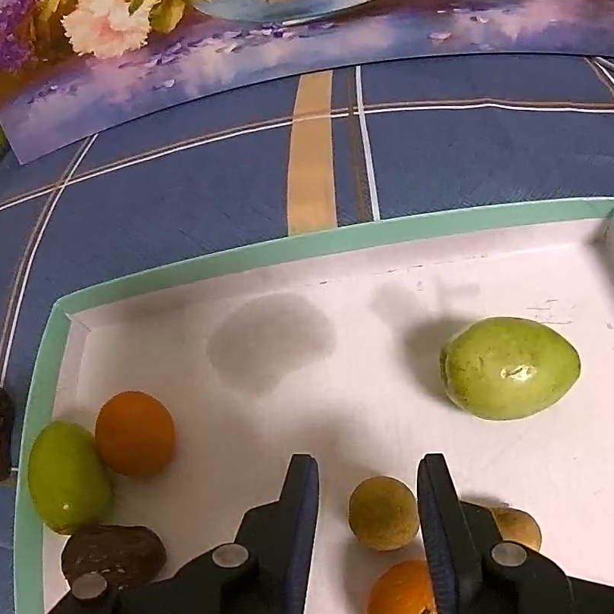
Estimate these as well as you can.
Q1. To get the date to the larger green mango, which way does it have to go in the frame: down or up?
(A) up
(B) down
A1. (A) up

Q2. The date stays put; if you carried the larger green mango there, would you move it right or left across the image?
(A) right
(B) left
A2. (B) left

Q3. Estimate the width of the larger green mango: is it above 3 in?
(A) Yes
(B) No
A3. (B) No

